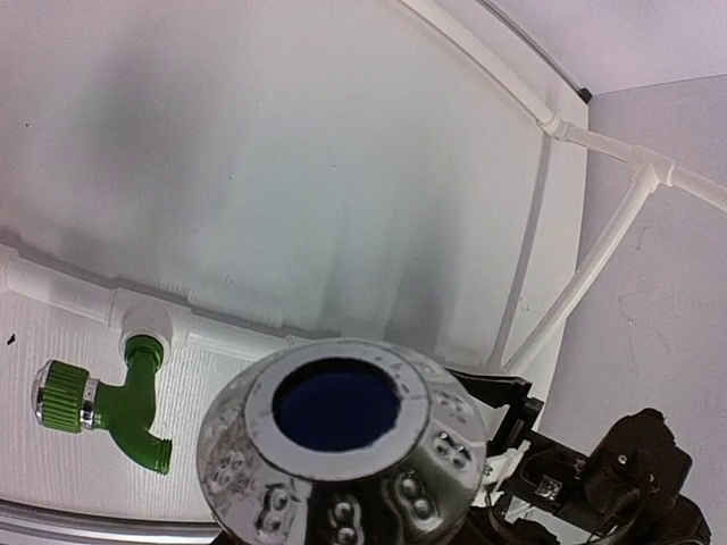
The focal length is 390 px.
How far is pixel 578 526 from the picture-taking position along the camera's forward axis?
0.217 m

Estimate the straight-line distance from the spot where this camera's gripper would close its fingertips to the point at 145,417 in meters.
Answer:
0.146

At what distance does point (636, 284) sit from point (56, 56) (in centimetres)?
79.8

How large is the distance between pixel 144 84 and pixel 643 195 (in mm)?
536

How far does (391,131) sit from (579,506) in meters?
0.385

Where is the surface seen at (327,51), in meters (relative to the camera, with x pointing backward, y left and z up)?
(-0.342, 0.026, 0.211)

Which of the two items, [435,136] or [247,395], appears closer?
[247,395]

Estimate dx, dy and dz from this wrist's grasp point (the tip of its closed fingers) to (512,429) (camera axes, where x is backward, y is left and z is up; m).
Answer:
(-0.169, -0.122, -0.074)

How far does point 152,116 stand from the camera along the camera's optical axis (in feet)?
0.884

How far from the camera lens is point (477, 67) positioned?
1.461 ft

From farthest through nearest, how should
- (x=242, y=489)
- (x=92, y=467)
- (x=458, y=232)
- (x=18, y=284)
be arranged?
(x=458, y=232), (x=92, y=467), (x=18, y=284), (x=242, y=489)

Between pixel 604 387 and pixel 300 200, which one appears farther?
pixel 604 387

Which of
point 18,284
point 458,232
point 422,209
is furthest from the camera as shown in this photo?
point 458,232

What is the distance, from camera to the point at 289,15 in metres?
0.317

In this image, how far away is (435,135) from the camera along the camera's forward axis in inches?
16.39

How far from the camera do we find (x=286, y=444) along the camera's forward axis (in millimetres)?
75

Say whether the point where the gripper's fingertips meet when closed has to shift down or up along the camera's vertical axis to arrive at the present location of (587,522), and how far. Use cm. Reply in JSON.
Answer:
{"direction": "down", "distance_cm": 14.3}

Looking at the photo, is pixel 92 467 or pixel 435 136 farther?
pixel 435 136

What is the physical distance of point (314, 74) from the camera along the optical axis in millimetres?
337

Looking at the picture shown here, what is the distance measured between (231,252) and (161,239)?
0.197ft

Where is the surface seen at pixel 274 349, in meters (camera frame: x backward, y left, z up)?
(-0.313, 0.066, -0.070)

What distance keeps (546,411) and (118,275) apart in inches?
27.07

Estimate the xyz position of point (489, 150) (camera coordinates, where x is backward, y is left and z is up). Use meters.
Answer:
(-0.463, -0.174, 0.148)

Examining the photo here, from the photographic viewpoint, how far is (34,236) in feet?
0.751

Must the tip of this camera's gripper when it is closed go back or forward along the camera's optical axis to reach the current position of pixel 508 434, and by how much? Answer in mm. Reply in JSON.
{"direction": "forward", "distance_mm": 169}

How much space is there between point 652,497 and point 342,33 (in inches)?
18.49

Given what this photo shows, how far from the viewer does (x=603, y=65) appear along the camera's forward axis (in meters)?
0.533
